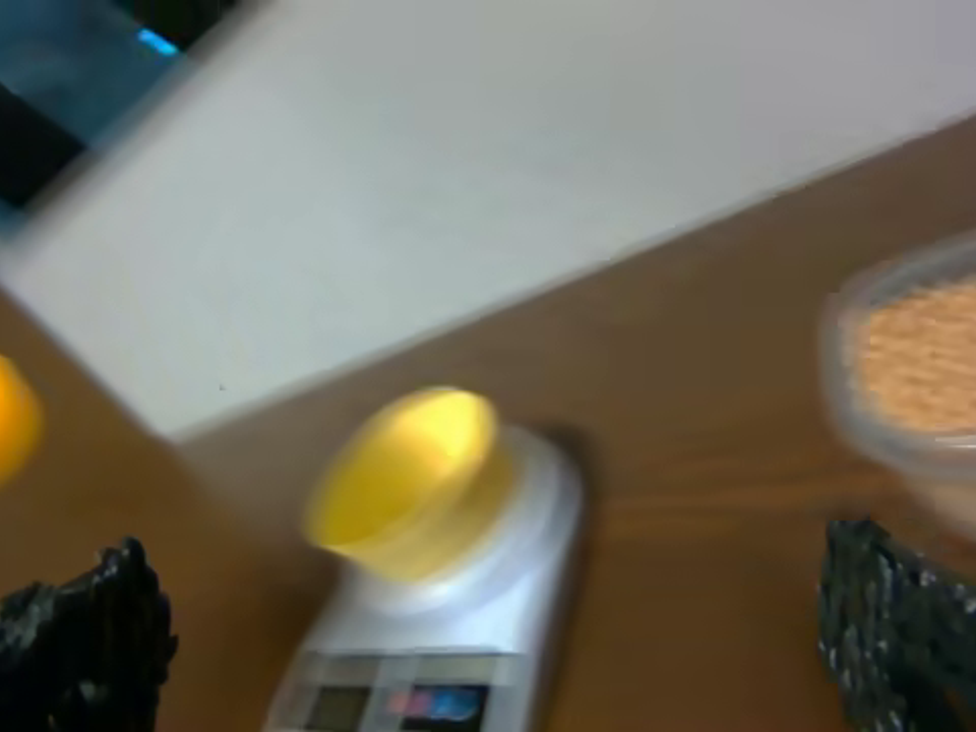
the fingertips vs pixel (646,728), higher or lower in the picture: Higher
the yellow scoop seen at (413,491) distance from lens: 16 inches
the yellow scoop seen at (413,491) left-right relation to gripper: Left
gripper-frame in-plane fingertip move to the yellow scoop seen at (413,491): 2 inches left; 7 inches down
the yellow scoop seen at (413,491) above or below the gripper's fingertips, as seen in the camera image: Above
